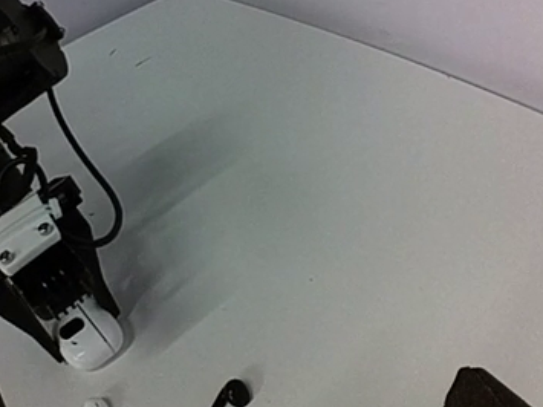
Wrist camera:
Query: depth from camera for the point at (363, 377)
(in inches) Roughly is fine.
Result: 13 inches
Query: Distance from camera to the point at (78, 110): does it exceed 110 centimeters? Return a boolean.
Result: false
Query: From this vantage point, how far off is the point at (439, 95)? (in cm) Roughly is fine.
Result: 52 centimeters
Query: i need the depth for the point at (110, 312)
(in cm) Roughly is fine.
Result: 34 centimeters
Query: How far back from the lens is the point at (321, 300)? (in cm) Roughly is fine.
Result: 36 centimeters
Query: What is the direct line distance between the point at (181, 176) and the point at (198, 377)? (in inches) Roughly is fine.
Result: 8 inches
